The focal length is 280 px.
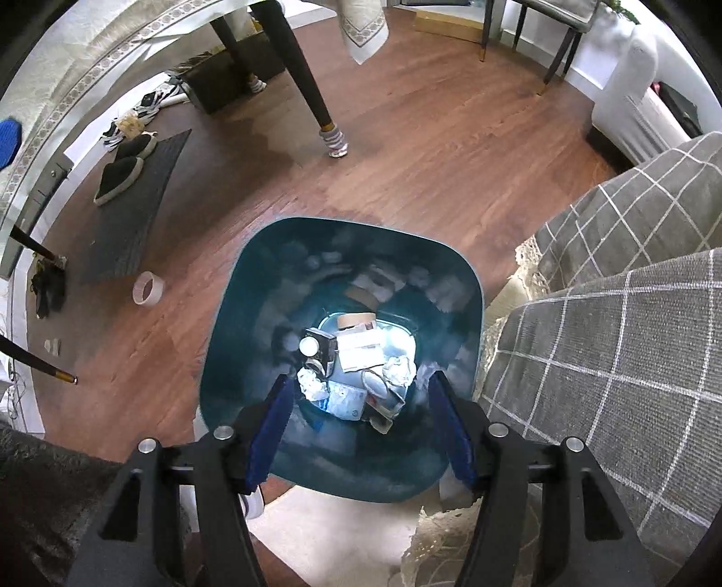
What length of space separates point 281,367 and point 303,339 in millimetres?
64

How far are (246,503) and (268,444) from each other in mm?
481

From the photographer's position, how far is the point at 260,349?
0.323m

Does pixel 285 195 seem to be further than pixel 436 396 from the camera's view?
Yes

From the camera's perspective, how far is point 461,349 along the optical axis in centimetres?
25.3

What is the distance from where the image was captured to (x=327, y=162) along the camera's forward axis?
24.10 inches

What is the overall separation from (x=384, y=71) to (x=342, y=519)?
128.6cm

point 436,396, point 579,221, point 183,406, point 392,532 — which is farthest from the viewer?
point 183,406

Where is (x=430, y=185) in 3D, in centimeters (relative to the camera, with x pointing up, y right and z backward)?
(27.2, 16.0, -58.0)

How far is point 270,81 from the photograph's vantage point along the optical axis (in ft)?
2.488

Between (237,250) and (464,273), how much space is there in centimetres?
50.1

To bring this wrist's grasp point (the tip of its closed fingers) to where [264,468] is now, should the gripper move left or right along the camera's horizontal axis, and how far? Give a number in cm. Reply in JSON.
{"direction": "left", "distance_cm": 3.0}

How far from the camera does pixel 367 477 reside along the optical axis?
21.9 cm

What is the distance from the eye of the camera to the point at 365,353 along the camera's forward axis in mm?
473

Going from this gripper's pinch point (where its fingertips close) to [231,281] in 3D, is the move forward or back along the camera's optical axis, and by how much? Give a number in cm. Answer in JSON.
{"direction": "forward", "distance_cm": 10.5}

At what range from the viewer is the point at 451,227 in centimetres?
54.9

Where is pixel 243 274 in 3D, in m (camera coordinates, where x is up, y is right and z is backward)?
(0.029, -0.113, -0.250)

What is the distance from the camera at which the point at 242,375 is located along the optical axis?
27.8 centimetres

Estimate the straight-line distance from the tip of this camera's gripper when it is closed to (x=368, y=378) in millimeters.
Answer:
348

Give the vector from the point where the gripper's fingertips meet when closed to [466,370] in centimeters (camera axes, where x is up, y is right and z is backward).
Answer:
(-2.0, 9.0, -9.3)

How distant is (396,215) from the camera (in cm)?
56.3

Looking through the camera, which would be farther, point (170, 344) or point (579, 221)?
point (170, 344)

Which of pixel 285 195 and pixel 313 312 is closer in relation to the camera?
pixel 313 312

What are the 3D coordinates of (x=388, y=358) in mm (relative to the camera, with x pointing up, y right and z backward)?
(-95, 49, -478)

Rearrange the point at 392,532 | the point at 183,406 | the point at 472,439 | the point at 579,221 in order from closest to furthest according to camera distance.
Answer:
the point at 472,439 → the point at 579,221 → the point at 392,532 → the point at 183,406

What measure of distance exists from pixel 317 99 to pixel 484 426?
60.8 cm

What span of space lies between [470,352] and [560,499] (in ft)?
0.589
